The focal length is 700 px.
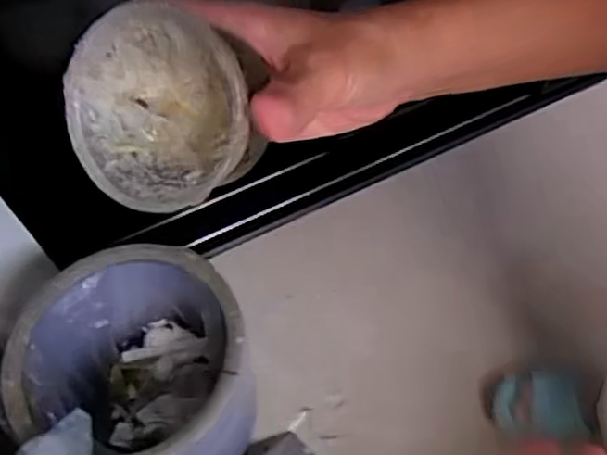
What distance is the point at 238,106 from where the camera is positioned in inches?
9.42

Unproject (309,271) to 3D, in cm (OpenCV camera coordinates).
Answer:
(1.3, 6.7, 112.1)

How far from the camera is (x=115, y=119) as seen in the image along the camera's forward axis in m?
0.272

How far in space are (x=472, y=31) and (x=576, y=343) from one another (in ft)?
3.527

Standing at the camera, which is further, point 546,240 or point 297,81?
point 546,240

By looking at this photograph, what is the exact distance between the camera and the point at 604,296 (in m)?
1.249

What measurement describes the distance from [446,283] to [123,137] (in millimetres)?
1011

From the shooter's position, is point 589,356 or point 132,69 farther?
point 589,356

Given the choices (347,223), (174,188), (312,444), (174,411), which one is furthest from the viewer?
(347,223)

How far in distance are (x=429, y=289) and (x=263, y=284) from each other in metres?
0.309

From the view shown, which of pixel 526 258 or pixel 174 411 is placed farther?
pixel 526 258

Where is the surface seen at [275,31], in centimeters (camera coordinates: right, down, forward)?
(-1.1, -8.1, 28.5)

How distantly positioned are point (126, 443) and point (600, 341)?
825mm

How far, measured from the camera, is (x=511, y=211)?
4.017 ft

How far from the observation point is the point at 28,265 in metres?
0.922

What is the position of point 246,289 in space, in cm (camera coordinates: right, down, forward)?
(-8.2, 9.1, 108.1)

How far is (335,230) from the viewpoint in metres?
1.140

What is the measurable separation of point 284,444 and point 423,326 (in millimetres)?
346

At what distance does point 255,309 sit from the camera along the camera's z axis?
1.089m

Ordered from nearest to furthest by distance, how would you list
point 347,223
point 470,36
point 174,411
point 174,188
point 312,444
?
point 174,188, point 470,36, point 174,411, point 312,444, point 347,223

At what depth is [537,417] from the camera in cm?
97.9

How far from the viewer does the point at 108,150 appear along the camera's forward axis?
27.5 centimetres

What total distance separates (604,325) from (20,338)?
96.4 cm
